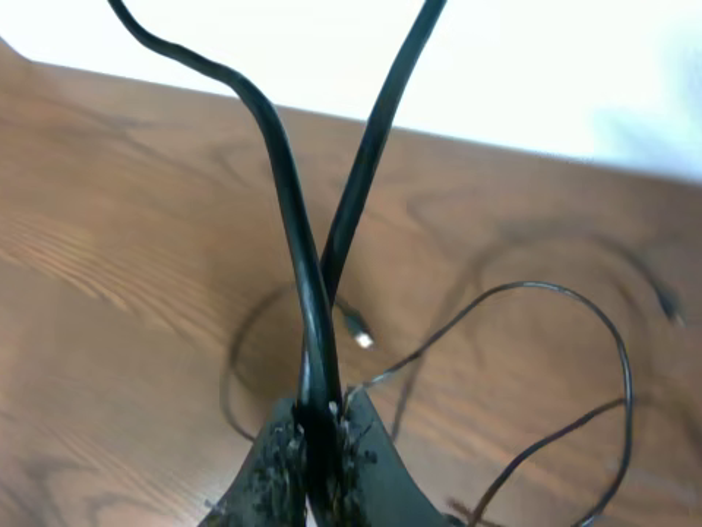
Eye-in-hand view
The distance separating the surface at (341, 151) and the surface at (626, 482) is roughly 47.1 cm.
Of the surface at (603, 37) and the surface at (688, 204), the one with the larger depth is the surface at (688, 204).
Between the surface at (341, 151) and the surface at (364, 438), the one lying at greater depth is the surface at (341, 151).
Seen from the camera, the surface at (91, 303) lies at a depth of 62.2 cm.
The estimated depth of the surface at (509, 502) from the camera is 45.8 cm.
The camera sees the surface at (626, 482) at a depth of 44.9 cm.
